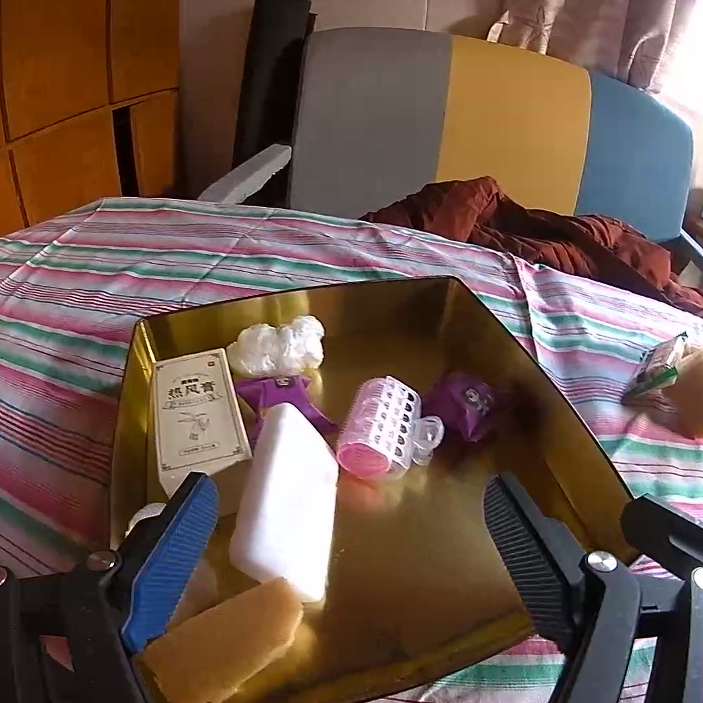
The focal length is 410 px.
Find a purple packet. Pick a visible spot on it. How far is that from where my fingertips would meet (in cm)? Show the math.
Where the fingertips would meet: pixel (348, 469), depth ≈ 13.1 cm
Purple packet: pixel (464, 402), depth ≈ 27.1 cm
Forward = object depth − fingertip depth = 27.1 − 13.1 = 14.0 cm
Right of the fingertips ≈ 7.8 cm
Down from the fingertips ≈ -0.7 cm
Distance = √(forward² + right² + down²) = √(14.0² + 7.8² + (-0.7)²) = 16.0 cm
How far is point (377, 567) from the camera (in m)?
0.211
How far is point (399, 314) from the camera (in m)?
0.358
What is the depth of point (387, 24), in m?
0.903
